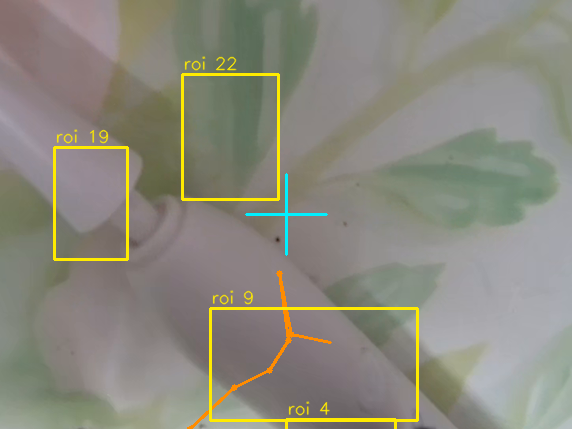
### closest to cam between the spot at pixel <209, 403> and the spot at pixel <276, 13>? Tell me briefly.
The spot at pixel <276, 13> is closer.

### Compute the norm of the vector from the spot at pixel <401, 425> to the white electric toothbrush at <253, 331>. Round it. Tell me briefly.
approx 4 cm

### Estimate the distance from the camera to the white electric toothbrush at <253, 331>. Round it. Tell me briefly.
Its depth is about 9 cm.

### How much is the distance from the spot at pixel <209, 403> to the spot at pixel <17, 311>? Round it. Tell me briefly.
Just about 5 cm.

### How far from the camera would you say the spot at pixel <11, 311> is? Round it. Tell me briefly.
Somewhere near 10 cm.

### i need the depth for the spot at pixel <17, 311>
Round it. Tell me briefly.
The depth is 10 cm.

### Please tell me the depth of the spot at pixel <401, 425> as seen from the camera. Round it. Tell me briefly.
The spot at pixel <401, 425> sits about 11 cm away.

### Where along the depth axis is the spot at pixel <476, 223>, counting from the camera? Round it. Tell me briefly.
Approximately 12 cm.

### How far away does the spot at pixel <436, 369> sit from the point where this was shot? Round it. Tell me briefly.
Around 14 cm.

